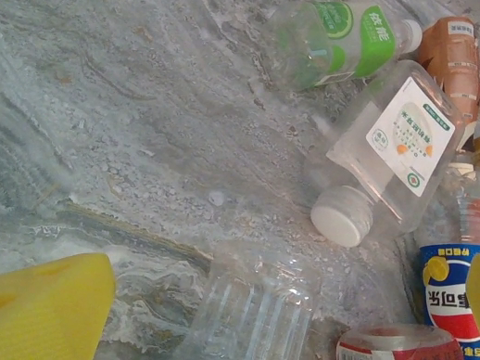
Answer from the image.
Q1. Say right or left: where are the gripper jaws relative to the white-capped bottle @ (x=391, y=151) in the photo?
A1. Left

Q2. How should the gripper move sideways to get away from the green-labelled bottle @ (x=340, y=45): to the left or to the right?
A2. Left

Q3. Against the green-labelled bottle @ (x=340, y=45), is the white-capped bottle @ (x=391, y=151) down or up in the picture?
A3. Down

